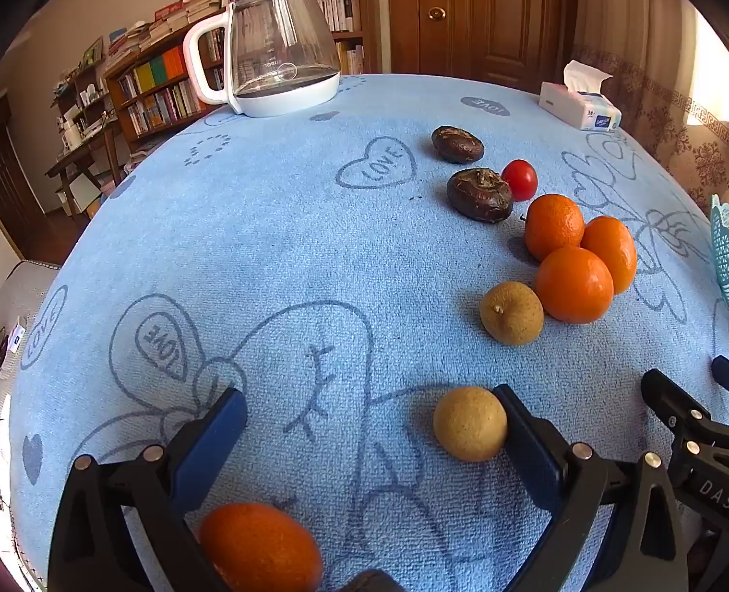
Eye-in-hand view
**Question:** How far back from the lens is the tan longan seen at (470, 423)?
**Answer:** 8.4 cm

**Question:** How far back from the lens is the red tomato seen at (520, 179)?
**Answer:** 16.4 cm

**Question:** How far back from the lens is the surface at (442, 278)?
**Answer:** 14.1 cm

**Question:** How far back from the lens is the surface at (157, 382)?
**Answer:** 11.0 cm

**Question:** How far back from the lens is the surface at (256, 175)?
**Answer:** 20.8 cm

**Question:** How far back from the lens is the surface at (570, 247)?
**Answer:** 11.1 cm

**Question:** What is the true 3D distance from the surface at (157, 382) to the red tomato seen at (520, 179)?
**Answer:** 23.8 cm

